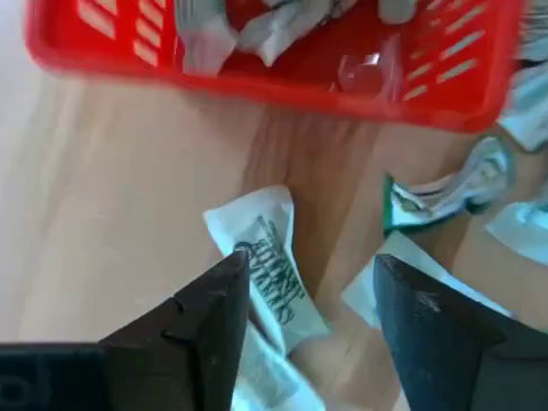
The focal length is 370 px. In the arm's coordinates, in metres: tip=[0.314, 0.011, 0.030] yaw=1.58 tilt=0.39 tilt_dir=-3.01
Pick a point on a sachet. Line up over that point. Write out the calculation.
Sachet: at (272, 274)
Spot straight below the gripper: (314, 261)
Gap right in the image: about -0.016 m
Gap up in the image: about -0.004 m
Image right, in the arm's axes = (cos(yaw), sin(yaw)) = (cos(1.58), sin(1.58)) = (-0.009, 1.000)
Image up, in the arm's axes = (-sin(yaw), cos(yaw)) = (-1.000, -0.009)
Move = gap right * image right + gap up * image up = -0.016 * (-0.009, 1.000) + (-0.004) * (-1.000, -0.009) = (0.004, -0.016) m
Target = tip + move = (0.314, 0.011) + (0.004, -0.016) = (0.318, -0.005) m
Length of the move = sqrt(0.004^2 + (-0.016)^2) = 0.016 m
Lined up before the move (within 0.02 m)? 0.016 < 0.02, so yes
